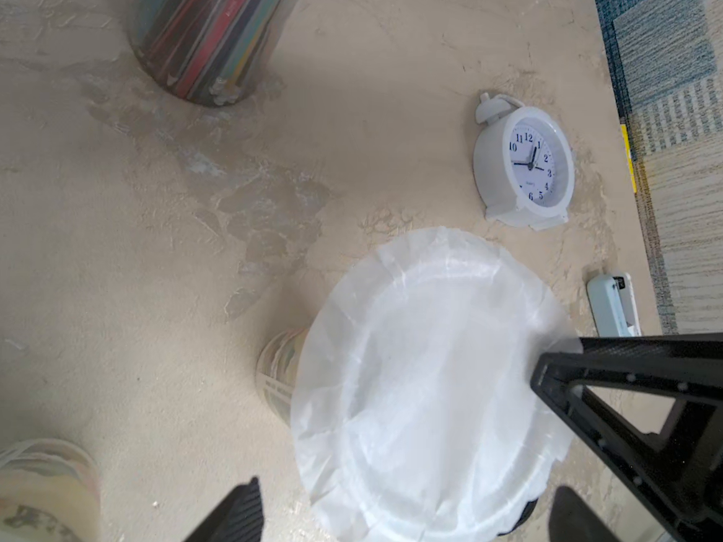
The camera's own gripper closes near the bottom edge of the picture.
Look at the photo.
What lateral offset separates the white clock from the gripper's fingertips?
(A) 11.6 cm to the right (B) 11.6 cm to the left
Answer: A
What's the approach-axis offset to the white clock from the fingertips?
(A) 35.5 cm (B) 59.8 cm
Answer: A
